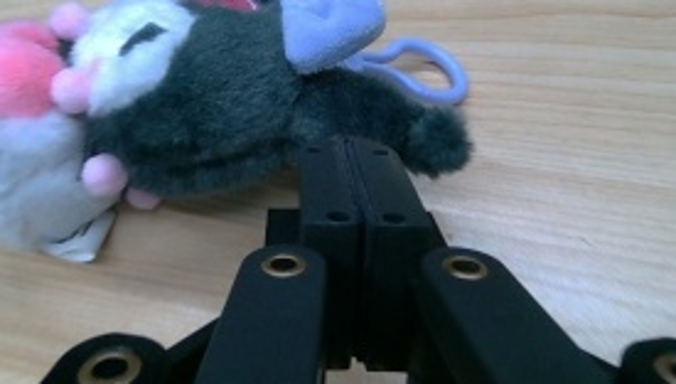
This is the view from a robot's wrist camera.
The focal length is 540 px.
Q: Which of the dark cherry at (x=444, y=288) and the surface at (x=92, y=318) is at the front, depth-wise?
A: Not in the image.
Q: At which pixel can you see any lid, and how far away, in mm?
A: Not in the image.
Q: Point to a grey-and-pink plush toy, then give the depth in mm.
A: (x=146, y=109), 112mm
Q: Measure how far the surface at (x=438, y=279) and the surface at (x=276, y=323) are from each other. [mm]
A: 23
